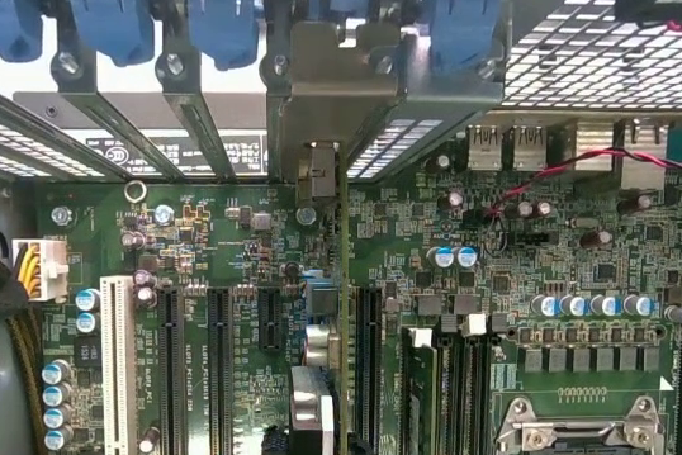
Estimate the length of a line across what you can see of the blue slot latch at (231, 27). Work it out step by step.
Physical size ≈ 1.2 cm
Edges: (188, 27), (257, 27)
Apparent size = 257 - 188 = 69 px
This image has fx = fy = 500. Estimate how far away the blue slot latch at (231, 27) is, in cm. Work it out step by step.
Depth = focal length * physical size / apparent size = 500 * 1.2 / 69 = 8.7 cm
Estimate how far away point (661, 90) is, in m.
0.15
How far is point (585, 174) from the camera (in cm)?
18.9
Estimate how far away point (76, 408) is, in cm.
20.7
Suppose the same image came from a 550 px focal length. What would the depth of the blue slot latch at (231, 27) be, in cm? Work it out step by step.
Depth = focal length * physical size / apparent size = 550 * 1.2 / 69 = 9.6 cm
